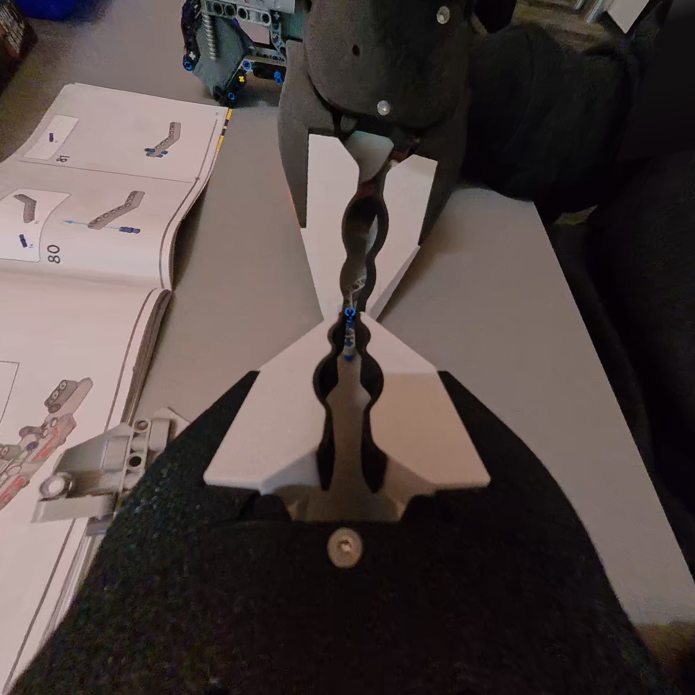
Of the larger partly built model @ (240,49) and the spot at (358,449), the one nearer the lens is the spot at (358,449).
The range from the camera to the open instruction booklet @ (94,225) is 6.8 inches.
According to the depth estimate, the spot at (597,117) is 8.8 inches from the camera.
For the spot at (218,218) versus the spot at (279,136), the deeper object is the spot at (218,218).
